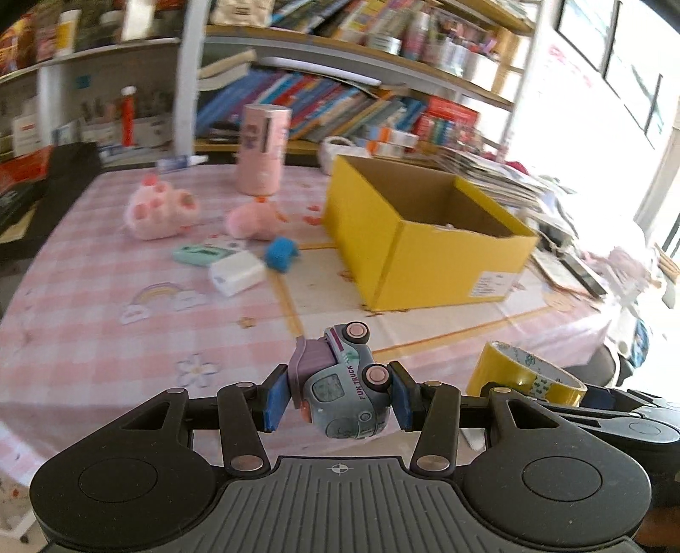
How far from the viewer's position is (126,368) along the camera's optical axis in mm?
236

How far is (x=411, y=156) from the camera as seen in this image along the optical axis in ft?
2.863

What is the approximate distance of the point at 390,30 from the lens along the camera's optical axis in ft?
2.040

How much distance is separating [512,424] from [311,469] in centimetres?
5.3

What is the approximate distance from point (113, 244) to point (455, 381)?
1.624ft

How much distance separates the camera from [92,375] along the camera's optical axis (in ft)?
0.713

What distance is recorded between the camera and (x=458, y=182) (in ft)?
1.728

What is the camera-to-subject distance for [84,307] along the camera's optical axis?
0.270 metres

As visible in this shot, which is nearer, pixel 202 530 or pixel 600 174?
pixel 202 530

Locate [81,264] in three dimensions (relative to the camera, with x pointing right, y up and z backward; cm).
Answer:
(-34.5, 3.9, -31.6)

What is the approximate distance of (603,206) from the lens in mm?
1670

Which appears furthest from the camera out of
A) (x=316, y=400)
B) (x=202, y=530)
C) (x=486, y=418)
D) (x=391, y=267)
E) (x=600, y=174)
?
(x=600, y=174)

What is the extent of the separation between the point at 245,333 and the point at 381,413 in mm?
214

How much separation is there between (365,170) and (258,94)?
429 mm

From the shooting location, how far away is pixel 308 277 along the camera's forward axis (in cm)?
39.3

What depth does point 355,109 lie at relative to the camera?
0.762 m

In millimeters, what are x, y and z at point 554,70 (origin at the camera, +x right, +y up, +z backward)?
(1056, 1101, -1004)

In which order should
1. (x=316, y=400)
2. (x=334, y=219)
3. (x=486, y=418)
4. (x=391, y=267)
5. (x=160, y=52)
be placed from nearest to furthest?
(x=486, y=418) → (x=316, y=400) → (x=391, y=267) → (x=334, y=219) → (x=160, y=52)

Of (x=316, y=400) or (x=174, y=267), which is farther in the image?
(x=174, y=267)

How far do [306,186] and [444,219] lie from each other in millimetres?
287

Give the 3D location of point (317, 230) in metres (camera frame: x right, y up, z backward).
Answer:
(-0.037, 0.099, -0.493)

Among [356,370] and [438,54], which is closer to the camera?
[356,370]

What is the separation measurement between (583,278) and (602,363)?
32.9 cm
